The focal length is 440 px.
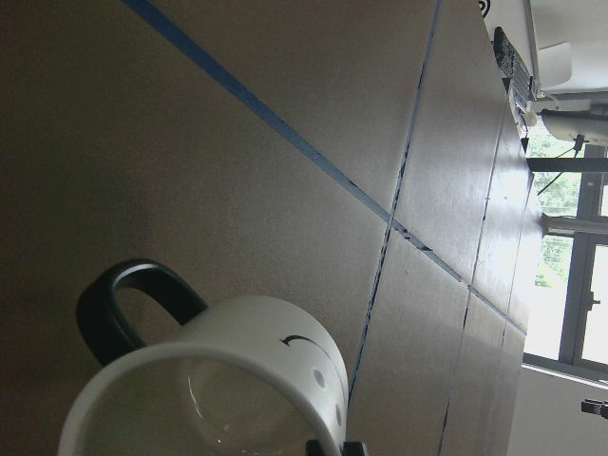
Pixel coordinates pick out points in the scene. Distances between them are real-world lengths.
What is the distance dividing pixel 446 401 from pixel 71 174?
71.1cm

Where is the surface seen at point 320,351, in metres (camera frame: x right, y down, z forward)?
(0.006, 0.047, 0.170)

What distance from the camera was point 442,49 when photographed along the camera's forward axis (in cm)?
55.2

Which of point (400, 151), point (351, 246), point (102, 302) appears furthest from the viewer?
point (400, 151)

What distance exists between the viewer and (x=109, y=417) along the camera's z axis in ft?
0.488

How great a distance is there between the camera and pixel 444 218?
628 mm

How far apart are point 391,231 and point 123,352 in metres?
0.378

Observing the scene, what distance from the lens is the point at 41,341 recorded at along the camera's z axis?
20.0 cm

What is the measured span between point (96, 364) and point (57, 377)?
0.020m

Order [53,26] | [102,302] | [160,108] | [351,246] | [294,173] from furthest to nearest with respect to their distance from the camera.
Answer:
[351,246]
[294,173]
[160,108]
[53,26]
[102,302]

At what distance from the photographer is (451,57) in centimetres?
58.0

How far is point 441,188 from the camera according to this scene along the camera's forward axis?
1.990 ft

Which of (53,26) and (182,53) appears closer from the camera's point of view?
(53,26)

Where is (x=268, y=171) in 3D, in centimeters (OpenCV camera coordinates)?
(-2.5, -4.1, 31.3)

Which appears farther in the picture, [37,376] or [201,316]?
[37,376]

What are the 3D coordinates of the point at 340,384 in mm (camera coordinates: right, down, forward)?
(14, 60, 171)

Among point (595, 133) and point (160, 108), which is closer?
point (160, 108)

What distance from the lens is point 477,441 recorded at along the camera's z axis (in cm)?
97.9

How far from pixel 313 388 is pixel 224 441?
0.081 m

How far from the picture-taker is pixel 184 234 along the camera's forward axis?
0.852 ft

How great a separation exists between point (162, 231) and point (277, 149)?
11.0 centimetres

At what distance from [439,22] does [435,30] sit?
17 mm

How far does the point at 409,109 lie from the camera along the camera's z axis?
0.494 m
